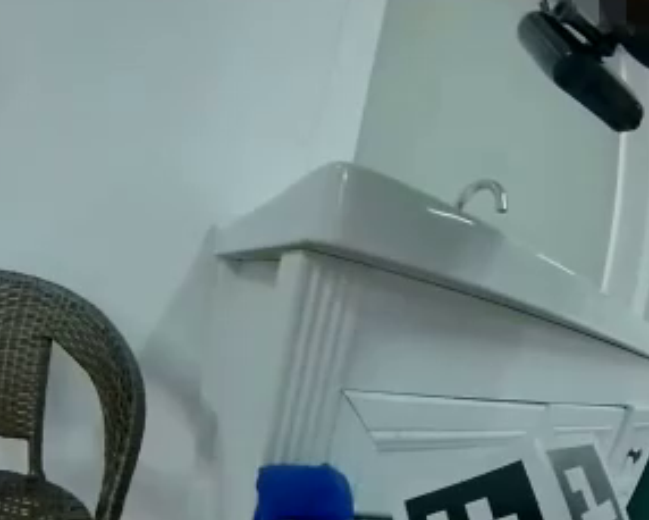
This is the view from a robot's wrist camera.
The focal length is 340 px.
Q1. Could you figure out which of the surface at (289, 348) and the surface at (493, 135) is farther away? Format: JSON
A1. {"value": "surface at (493, 135)"}

Q2. Work out how far the surface at (19, 303) is from the camera's viewpoint. I need it in centimeters. Format: JSON
A2. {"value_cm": 47.6}

Q3. Based on this photo, what's the distance between the surface at (289, 348) and the surface at (325, 300) (centimeters)? Format: JSON
A3. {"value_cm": 4.3}

Q4. What's the z-distance of the surface at (64, 473) from the camera (centimeters)? Format: JSON
A4. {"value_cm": 54.7}

Q5. what depth is the surface at (293, 153) at
I need it in centimeters. Format: JSON
A5. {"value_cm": 77.9}

Q6. What's the camera's distance to the surface at (325, 300) (centimeters)? Format: JSON
A6. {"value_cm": 24.4}

